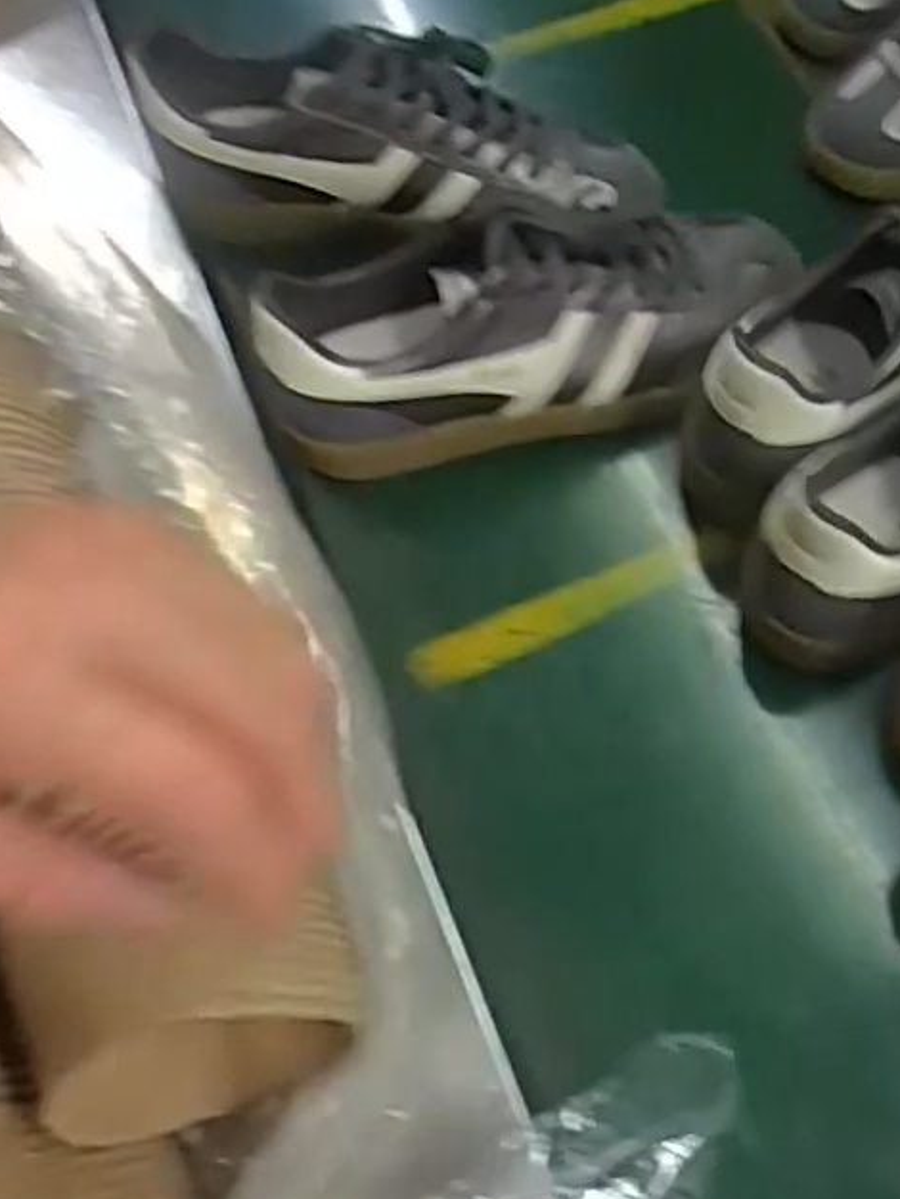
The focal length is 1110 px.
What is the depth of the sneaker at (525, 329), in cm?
52.5
